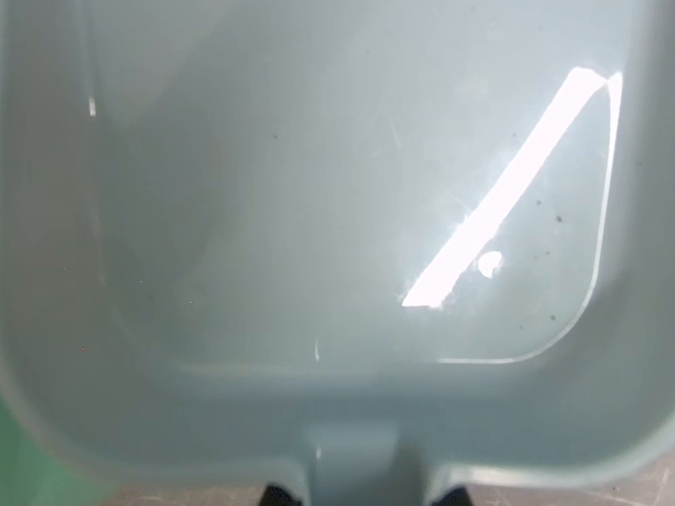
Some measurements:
I want the one farther from the camera, the spot at pixel (144, 498) or the empty dustpan @ (348, 144). Farther: the spot at pixel (144, 498)
distance camera the spot at pixel (430, 64)
Measure in inches. The spot at pixel (430, 64) sits about 3.0 inches away.
Could you figure out which of the spot at pixel (377, 88) and the spot at pixel (620, 486) is farther away? The spot at pixel (620, 486), it's more distant.
In this picture, how far from the camera is the spot at pixel (426, 483)? Measure in inches. The depth is 3.0 inches.
Work out how far the spot at pixel (430, 64) is from the empty dustpan @ (348, 144). Measure in inches. I get 0.8 inches.
